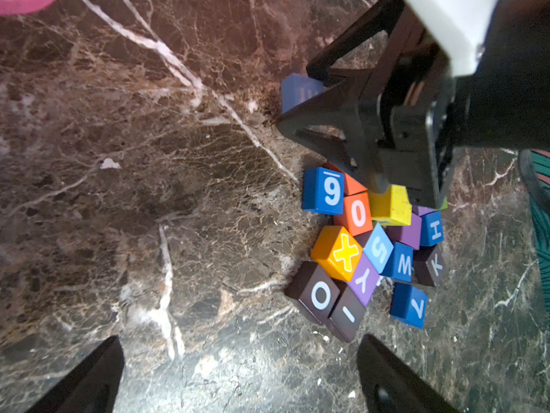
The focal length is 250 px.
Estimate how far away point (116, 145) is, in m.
0.137
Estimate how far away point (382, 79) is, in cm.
10.9
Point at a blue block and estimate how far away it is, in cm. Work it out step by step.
Pixel: (410, 300)
Endpoints: (392, 302), (425, 308)
Apparent size = √((425 - 392)² + (308 - 302)²) = 34 px
Physical size ≈ 3.3 cm
Depth = focal length · physical size / apparent size = 250 · 3.3 / 34 = 24.3 cm
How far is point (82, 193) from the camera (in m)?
0.128
